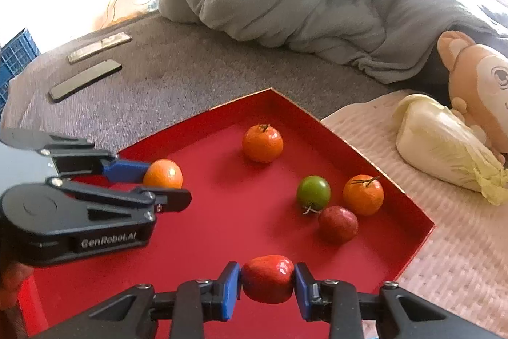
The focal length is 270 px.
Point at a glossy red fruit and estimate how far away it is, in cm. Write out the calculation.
Pixel: (267, 278)
Edges: (267, 255), (267, 303)
Apparent size = 303 − 255 = 48 px
Real size ≈ 2.4 cm
Distance = focal length × real size / apparent size = 270 × 2.4 / 48 = 13.5 cm
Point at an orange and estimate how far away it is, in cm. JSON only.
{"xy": [163, 174], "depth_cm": 19.9}
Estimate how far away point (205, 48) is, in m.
0.46
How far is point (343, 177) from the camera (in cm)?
27.4
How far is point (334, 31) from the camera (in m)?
0.40
